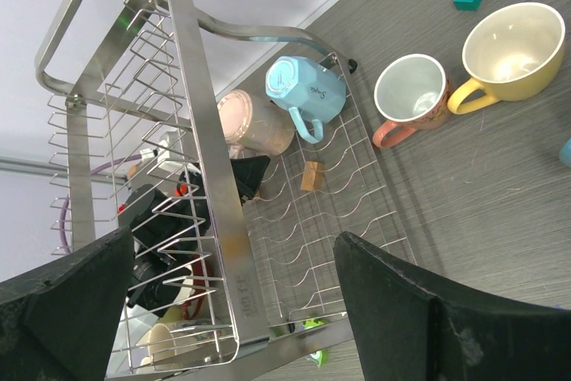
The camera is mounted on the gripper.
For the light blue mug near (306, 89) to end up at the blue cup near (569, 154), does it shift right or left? right
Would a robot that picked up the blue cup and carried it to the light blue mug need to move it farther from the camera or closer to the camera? farther
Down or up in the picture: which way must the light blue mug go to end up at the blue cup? down
